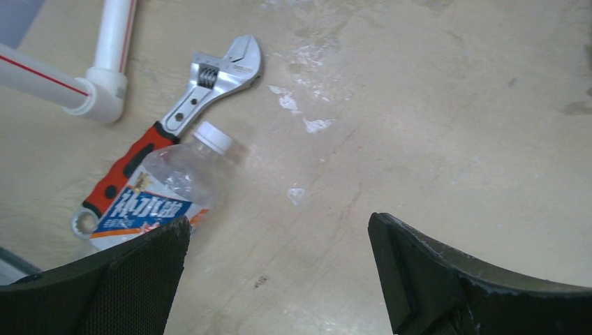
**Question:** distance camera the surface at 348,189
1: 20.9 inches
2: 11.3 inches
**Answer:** 2: 11.3 inches

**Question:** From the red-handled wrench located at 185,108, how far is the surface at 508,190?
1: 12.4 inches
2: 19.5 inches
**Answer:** 1: 12.4 inches

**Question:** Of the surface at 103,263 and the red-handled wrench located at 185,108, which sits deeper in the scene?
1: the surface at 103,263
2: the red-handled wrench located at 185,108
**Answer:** 2: the red-handled wrench located at 185,108

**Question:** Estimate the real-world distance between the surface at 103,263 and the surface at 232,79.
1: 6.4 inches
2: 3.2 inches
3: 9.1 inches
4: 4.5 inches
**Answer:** 3: 9.1 inches

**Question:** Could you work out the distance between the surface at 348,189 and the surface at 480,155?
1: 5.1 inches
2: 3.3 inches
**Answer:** 1: 5.1 inches

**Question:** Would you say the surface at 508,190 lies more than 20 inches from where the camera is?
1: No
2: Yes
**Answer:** 1: No

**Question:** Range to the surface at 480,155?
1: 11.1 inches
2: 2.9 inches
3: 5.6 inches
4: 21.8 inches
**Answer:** 1: 11.1 inches

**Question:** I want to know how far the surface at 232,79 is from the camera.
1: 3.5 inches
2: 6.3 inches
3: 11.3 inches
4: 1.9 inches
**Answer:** 3: 11.3 inches

